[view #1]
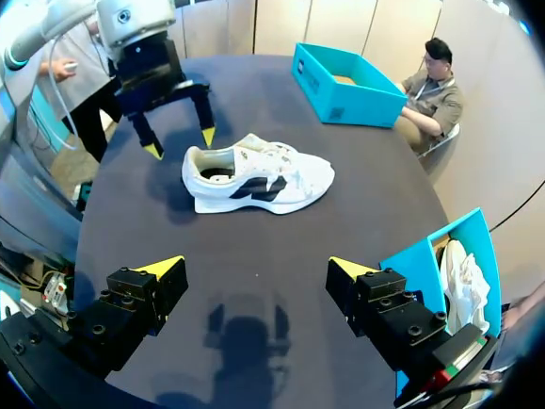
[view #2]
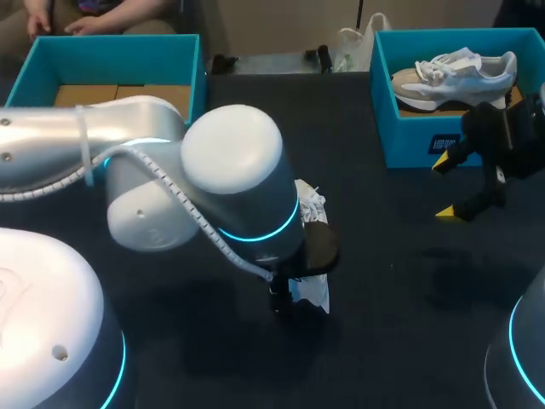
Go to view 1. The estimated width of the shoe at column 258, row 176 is 13 cm.
